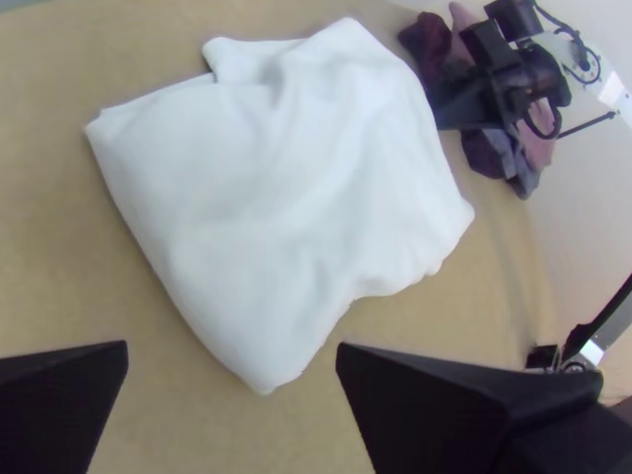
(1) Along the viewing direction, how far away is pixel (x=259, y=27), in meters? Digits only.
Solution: 0.308
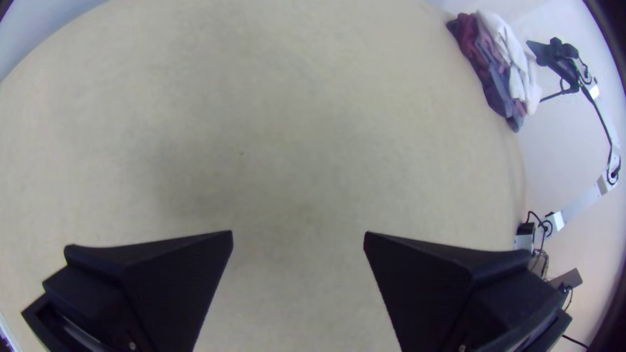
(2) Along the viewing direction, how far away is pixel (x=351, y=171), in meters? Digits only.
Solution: 0.193
